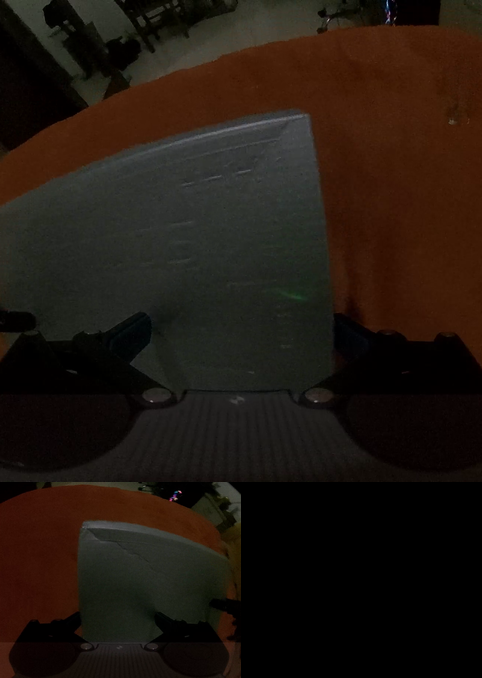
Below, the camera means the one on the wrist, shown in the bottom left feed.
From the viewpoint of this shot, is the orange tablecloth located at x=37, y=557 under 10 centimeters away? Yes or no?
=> No
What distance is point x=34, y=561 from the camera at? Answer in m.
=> 0.205
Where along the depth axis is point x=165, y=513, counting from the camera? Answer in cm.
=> 37.3
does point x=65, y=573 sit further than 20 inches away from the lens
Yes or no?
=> No
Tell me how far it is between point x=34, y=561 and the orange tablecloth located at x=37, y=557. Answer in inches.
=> 0.5
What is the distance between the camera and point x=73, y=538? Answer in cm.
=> 24.3
